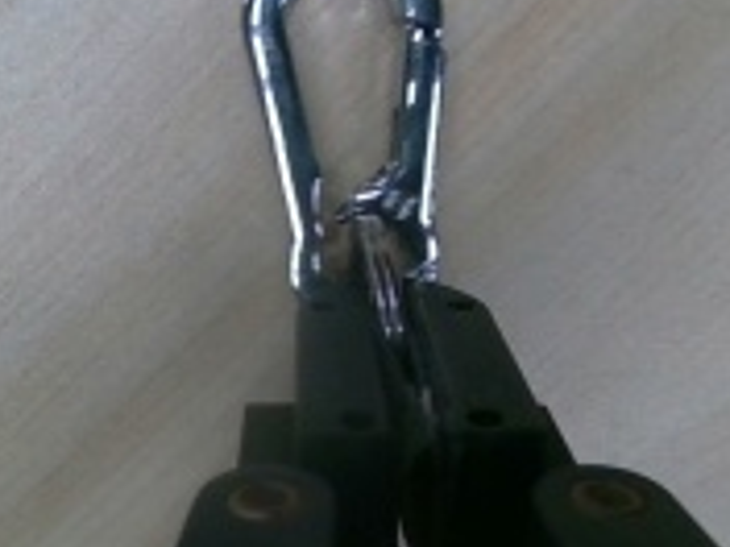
Input: What's the range from the camera to the silver carabiner at 346,93? (in mm) Answer in JSON.
Output: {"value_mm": 111}
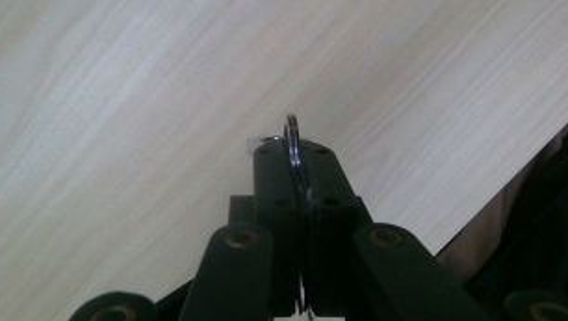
Input: What's the range from the camera to the surface at 51,25? (in mm) Answer in JSON.
Output: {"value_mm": 190}
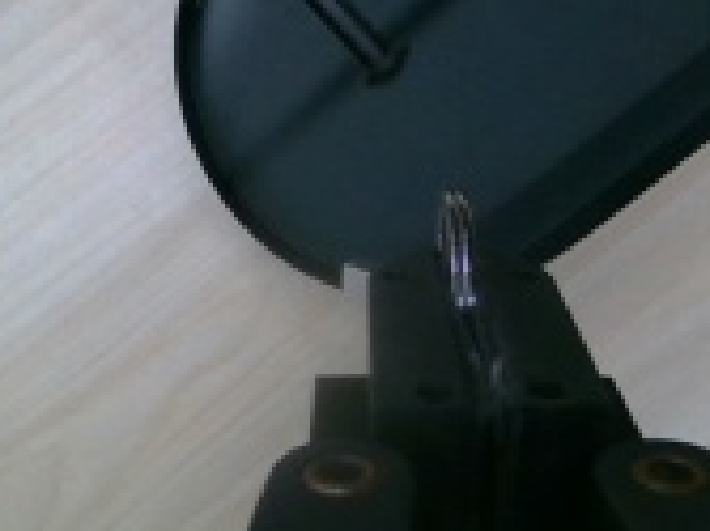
Input: What's the range from the camera to the surface at 159,138? (in mm) Answer in JSON.
Output: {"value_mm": 311}
